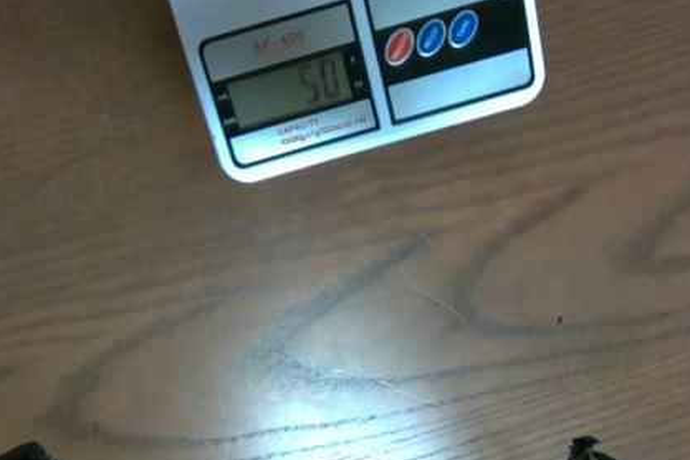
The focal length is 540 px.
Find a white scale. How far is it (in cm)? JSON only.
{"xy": [335, 76], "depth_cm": 23.4}
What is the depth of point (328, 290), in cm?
26.8
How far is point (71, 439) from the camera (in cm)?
27.5
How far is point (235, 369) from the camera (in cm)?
27.2
